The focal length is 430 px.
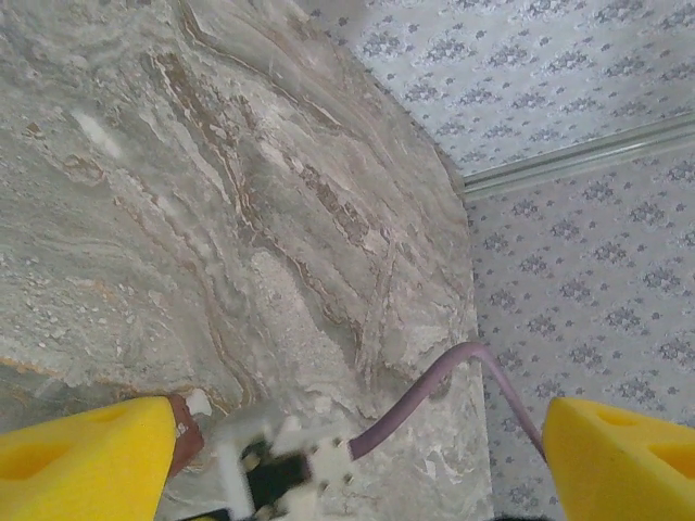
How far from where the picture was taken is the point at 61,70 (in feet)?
0.798

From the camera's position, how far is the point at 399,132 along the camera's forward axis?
63.0cm

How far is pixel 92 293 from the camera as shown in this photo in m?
0.237

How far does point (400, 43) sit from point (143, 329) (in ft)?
1.546

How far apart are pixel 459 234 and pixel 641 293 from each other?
12.29 inches

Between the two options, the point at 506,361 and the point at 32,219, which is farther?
the point at 506,361

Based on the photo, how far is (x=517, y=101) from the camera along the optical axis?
2.173 feet

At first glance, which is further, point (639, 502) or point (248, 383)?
point (248, 383)

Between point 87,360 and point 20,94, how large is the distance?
146 mm

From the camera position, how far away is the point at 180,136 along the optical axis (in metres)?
0.305

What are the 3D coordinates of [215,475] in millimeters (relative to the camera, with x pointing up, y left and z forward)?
(-143, 91, 281)

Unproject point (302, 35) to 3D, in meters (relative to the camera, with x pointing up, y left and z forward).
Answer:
(0.246, 0.055, 0.460)

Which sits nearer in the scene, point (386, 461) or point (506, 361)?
point (386, 461)

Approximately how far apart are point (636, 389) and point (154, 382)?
0.722 m

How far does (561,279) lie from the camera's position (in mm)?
774

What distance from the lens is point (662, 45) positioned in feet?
1.828

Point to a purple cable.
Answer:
[416,394]

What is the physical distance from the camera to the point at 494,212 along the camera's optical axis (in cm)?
87.5
